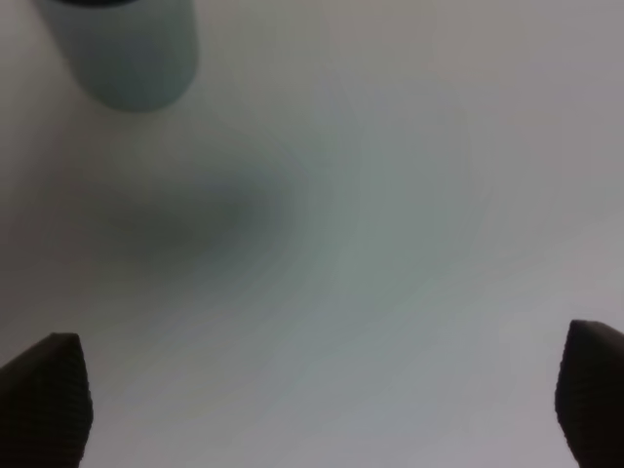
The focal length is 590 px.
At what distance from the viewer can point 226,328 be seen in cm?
25.2

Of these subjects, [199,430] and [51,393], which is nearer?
[51,393]

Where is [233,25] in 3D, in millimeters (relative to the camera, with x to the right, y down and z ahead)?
(-40, -104, 297)

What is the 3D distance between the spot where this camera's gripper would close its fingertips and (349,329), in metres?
0.138

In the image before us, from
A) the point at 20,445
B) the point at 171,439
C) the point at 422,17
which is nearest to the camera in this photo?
the point at 20,445

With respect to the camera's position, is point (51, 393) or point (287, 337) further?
point (287, 337)

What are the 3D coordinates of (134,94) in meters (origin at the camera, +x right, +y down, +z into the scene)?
(-0.081, -0.063, 0.268)

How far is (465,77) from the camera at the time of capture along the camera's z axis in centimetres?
29.6

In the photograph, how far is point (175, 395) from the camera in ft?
0.793

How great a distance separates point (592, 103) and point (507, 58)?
0.158 feet

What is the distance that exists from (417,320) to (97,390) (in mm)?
137

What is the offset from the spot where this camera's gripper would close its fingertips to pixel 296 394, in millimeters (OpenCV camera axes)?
(-10, 36, 127)

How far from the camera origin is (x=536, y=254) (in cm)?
27.7

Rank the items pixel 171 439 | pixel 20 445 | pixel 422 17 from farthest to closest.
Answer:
pixel 422 17
pixel 171 439
pixel 20 445

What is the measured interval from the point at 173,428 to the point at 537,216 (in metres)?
0.188

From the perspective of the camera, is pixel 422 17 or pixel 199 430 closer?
pixel 199 430

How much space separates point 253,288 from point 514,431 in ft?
0.420

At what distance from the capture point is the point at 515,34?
30.7 centimetres

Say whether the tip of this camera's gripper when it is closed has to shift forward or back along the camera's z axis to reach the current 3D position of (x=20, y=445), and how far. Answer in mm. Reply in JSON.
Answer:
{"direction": "back", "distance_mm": 25}

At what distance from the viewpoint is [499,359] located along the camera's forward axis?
26.3 centimetres

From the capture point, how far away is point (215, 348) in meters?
0.249

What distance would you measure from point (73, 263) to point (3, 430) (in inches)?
7.11

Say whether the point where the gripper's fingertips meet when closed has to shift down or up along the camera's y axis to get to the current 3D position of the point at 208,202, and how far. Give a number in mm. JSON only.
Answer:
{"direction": "up", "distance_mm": 45}

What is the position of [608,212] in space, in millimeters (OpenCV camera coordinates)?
(141, -11, 288)

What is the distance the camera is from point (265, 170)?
276mm

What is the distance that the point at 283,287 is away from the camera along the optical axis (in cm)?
26.0

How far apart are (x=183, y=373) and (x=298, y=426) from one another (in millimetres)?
52
